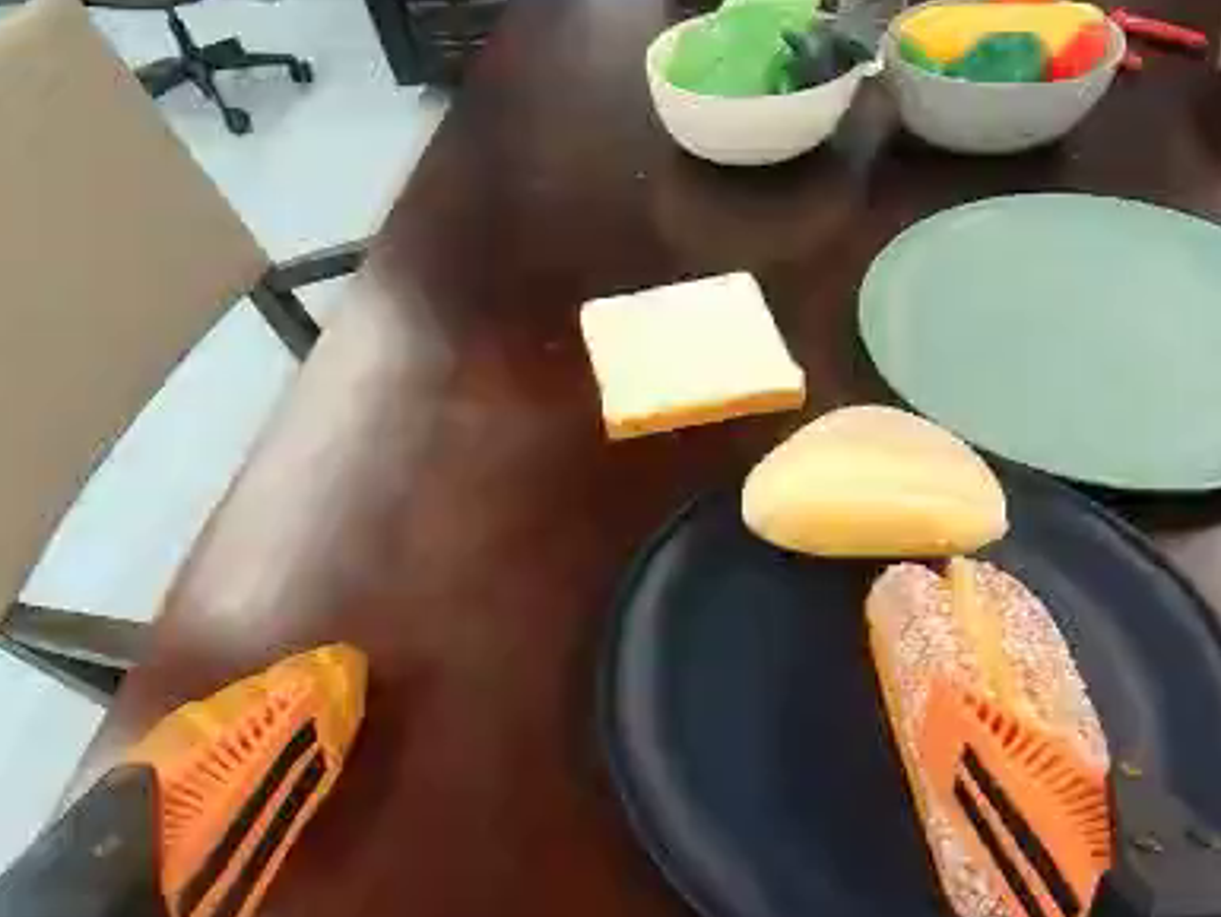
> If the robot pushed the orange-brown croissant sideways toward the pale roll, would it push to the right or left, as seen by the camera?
right
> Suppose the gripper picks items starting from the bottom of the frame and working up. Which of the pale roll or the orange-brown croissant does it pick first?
the orange-brown croissant
